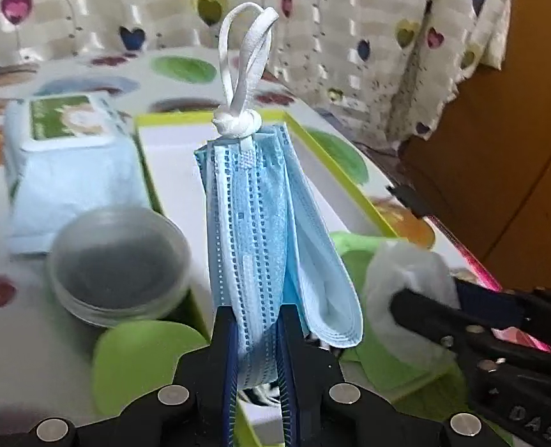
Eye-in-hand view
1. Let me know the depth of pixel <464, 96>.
89.7 cm.
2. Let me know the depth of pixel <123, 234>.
18.5 cm.
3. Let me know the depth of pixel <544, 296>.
17.8 cm.
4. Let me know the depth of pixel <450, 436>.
6.4 cm.
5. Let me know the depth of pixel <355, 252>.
26.3 cm.
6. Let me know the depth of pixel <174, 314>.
18.2 cm.
